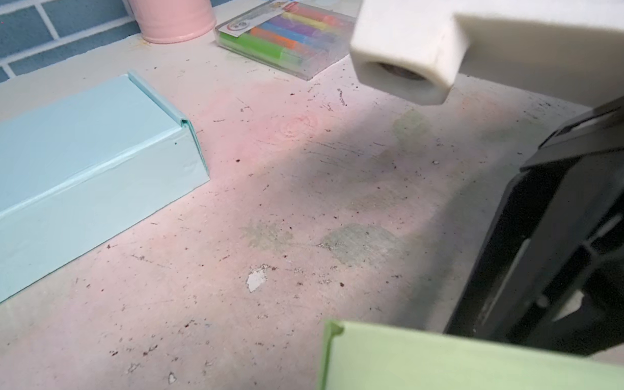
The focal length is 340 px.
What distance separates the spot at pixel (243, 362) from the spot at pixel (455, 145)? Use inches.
The distance is about 8.0 in.
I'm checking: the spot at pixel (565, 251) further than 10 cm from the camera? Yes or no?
no
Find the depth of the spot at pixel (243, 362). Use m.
Roughly 0.158 m.
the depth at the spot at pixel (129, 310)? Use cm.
Roughly 18.6 cm.
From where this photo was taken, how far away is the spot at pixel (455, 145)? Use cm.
25.9 cm.
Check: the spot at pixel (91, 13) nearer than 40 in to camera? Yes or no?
yes
